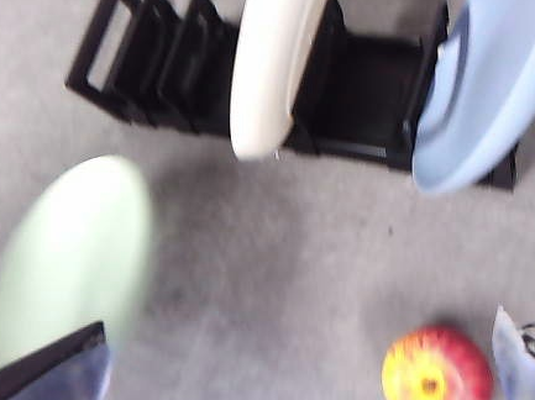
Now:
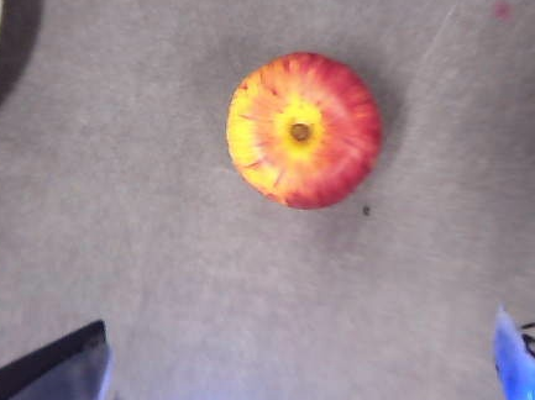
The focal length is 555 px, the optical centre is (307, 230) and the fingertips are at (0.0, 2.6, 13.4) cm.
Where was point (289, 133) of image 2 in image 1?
[421, 386]
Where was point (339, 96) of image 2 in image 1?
[456, 365]
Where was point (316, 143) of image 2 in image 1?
[440, 394]
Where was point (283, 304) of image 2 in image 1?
out of view
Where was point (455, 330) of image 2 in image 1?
out of view
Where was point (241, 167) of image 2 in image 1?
out of view
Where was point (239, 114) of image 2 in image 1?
[388, 368]
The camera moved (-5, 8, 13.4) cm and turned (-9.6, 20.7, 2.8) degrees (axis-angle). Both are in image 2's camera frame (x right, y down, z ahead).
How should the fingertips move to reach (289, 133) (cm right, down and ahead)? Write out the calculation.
Same point in image 1: (421, 386)
Lens distortion: small
Without the rotation = (421, 386) rotated by (9.6, -20.7, -2.8) degrees = (222, 287)
Shift in y = 287 - 133 = 154 px
Pixels from centre = 287 - 230 = 57 px
Depth = (focal length * move down - pixels from centre * move ahead) / shift = (555 * 8 - 57 * 13.4) / 154 = (4440 - 763.8) / 154 = 3676.2 / 154 = 23.9 cm
Right of the camera = (x - centre x) * depth / focal length = (289 - 307) * 23.9 / 555 = -0.8 cm
Down from the camera = (y - centre y) * depth / focal length = (133 - 230) * 23.9 / 555 = -4.2 cm
Offset = (right, down, depth) - fingertips = (-0.8, -4.2, 23.9) - (0.0, 2.6, 13.4) = (-0.8, -6.8, 10.5) cm
Between the fingers? no
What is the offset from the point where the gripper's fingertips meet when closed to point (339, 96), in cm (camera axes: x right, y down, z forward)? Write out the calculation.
Same point in image 1: (456, 365)
Lens distortion: small
Without the rotation = (456, 365) rotated by (9.6, -20.7, -2.8) degrees = (254, 264)
Shift in y = 264 - 96 = 168 px
Pixels from centre = 264 - 230 = 34 px
Depth = (focal length * move down - pixels from centre * move ahead) / shift = (555 * 8 - 34 * 13.4) / 168 = (4440 - 455.6) / 168 = 3984.4 / 168 = 23.7 cm
Right of the camera = (x - centre x) * depth / focal length = (339 - 307) * 23.7 / 555 = 1.4 cm
Down from the camera = (y - centre y) * depth / focal length = (96 - 230) * 23.7 / 555 = -5.7 cm
Offset = (right, down, depth) - fingertips = (1.4, -5.7, 23.7) - (0.0, 2.6, 13.4) = (1.4, -8.3, 10.3) cm
Between the fingers? no
